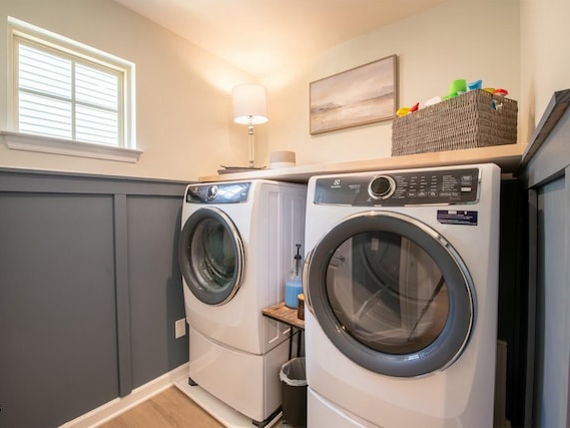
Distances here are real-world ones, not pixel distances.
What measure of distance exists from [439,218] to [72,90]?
180 cm

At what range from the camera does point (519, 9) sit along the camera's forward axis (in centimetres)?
129

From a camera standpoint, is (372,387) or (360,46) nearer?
(372,387)

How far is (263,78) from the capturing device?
227 cm

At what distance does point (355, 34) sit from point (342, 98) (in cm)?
40

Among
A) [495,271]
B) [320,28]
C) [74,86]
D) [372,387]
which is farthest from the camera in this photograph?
[320,28]

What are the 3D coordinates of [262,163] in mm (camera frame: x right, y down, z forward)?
(-190, -436, 2312)

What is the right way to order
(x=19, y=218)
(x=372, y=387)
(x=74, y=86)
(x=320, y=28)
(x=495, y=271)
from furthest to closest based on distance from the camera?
1. (x=320, y=28)
2. (x=74, y=86)
3. (x=19, y=218)
4. (x=372, y=387)
5. (x=495, y=271)

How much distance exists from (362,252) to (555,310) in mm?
501

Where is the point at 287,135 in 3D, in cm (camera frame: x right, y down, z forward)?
(2, -63, 215)

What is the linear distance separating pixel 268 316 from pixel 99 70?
1622 millimetres

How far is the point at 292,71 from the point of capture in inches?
82.7

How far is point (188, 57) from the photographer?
1813 mm

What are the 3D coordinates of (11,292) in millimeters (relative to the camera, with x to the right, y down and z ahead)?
(-1197, 342, 1171)

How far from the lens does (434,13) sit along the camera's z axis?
1510 millimetres

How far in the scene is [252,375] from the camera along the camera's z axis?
130 centimetres

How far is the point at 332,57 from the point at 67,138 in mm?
1696

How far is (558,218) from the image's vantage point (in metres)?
0.46

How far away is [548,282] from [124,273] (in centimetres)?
173

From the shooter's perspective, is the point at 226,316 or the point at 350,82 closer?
the point at 226,316

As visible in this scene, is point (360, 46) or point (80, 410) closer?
point (80, 410)

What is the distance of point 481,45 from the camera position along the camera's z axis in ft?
4.57

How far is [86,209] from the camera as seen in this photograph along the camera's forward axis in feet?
4.50
